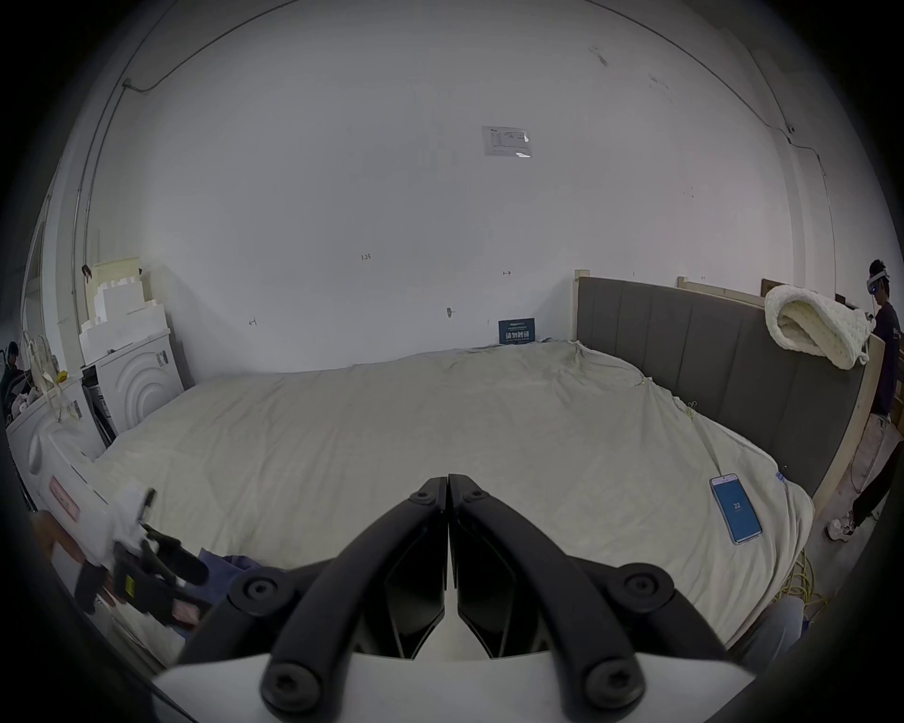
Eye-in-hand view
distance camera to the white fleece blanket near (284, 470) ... 476 mm
